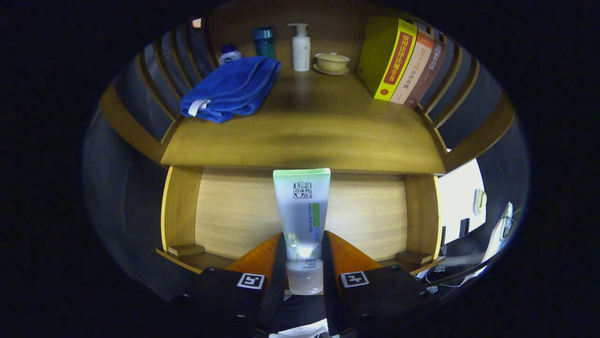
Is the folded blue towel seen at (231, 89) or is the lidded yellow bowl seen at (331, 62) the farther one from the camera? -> The lidded yellow bowl.
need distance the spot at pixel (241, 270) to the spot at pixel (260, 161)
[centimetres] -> About 16.0 centimetres.
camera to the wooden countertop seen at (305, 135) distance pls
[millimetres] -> About 219 millimetres.
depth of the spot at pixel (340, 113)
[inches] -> About 9.5 inches.
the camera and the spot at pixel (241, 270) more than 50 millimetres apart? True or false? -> True.
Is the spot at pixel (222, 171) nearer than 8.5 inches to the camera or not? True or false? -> False.
